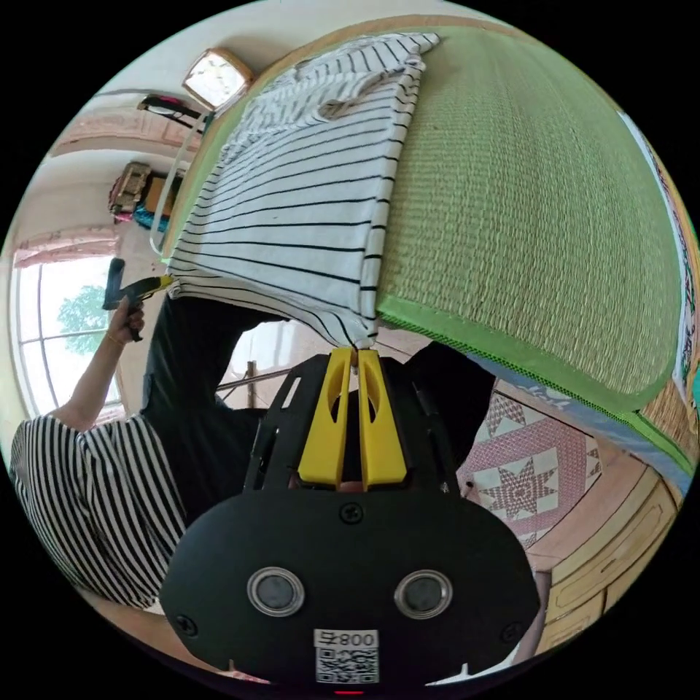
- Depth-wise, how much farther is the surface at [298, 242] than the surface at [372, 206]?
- 0.049m
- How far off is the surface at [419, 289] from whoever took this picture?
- 0.136m
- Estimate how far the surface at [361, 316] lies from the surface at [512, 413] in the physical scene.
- 0.739m
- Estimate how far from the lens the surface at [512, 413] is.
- 0.573m
